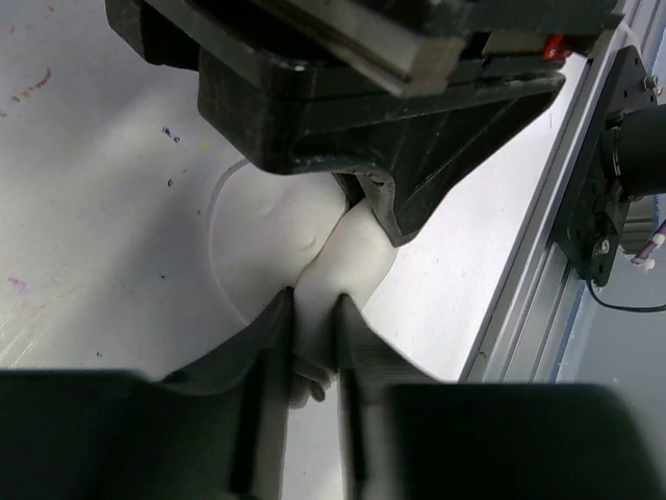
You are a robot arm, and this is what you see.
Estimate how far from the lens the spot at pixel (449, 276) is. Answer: 0.212 m
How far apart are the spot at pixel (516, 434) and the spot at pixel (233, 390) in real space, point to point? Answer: 0.045 m
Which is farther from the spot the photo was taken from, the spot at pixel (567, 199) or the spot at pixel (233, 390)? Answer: The spot at pixel (567, 199)
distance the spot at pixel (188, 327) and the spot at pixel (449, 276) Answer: 0.133 m
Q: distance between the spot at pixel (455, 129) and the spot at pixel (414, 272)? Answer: 0.095 m
